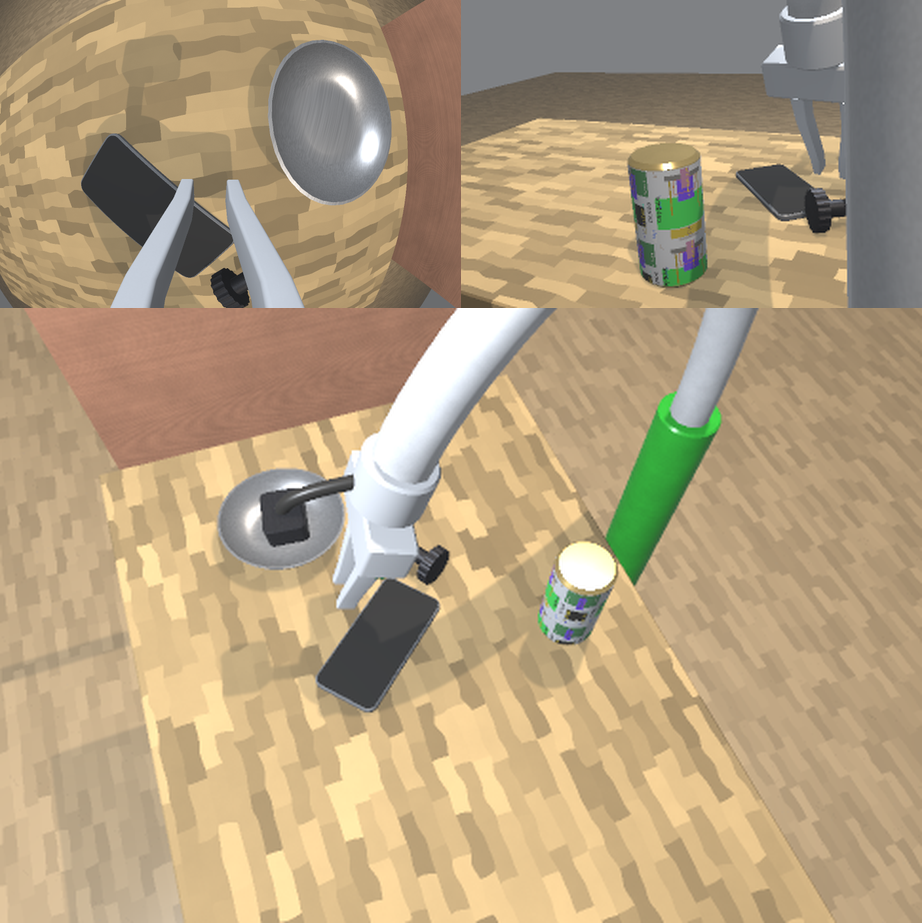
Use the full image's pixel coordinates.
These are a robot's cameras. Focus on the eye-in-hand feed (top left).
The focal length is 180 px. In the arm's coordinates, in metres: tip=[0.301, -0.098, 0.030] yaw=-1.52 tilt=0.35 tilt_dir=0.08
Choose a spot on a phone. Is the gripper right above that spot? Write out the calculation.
Phone: pixel (146, 201)
Where the gripper would land: (210, 182)
Gap right in the picture ≈ -0.059 m
Gap up in the picture ≈ -0.018 m
Picture right, in the arm's axes = (cos(yaw), sin(yaw)) = (cos(-1.52), sin(-1.52)) = (0.051, -0.999)
Picture up, in the arm's axes = (-sin(yaw), cos(yaw)) = (0.999, 0.051)
Move = gap right × picture right + gap up × picture up = -0.059 × (0.051, -0.999) + (-0.018) × (0.999, 0.051) = (-0.021, 0.058) m
Goal = tip + move = (0.301, -0.098) + (-0.021, 0.058) = (0.280, -0.040) m
Length of the move = √((-0.021)² + 0.058²) = 0.062 m
Lined up (within 0.02 m)? 0.062 ≥ 0.02, so no
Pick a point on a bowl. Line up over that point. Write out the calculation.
Bowl: pixel (329, 122)
Where the gripper would land: (210, 182)
Gap right in the picture ≈ 0.118 m
Gap up in the picture ≈ 0.060 m
Picture right, in the arm's axes = (cos(yaw), sin(yaw)) = (cos(-1.52), sin(-1.52)) = (0.051, -0.999)
Picture up, in the arm's axes = (-sin(yaw), cos(yaw)) = (0.999, 0.051)
Move = gap right × picture right + gap up × picture up = 0.118 × (0.051, -0.999) + 0.060 × (0.999, 0.051) = (0.066, -0.115) m
Goal = tip + move = (0.301, -0.098) + (0.066, -0.115) = (0.367, -0.213) m
Length of the move = √(0.066² + (-0.115)²) = 0.133 m
Lined up already (within 0.02 m)? 0.133 ≥ 0.02, so no
